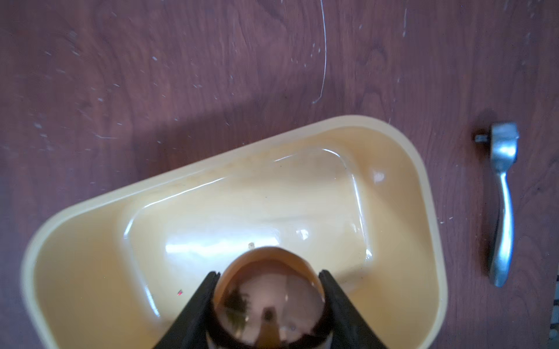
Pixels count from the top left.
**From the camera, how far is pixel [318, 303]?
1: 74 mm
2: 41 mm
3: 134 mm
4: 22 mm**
1

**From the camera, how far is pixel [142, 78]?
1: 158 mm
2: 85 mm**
1

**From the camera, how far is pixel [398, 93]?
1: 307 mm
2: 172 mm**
2

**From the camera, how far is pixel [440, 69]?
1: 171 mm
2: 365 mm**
1

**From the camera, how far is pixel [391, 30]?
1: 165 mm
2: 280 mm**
1

